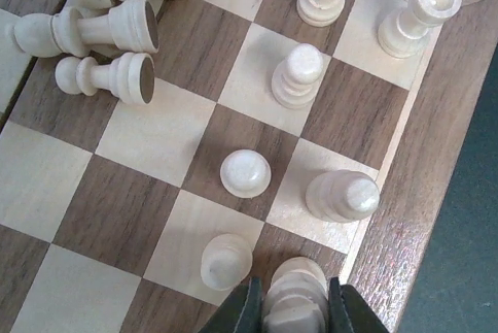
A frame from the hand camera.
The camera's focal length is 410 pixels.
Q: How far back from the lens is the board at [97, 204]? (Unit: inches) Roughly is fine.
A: The board sits about 5 inches away.
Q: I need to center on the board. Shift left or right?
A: I'd say left.
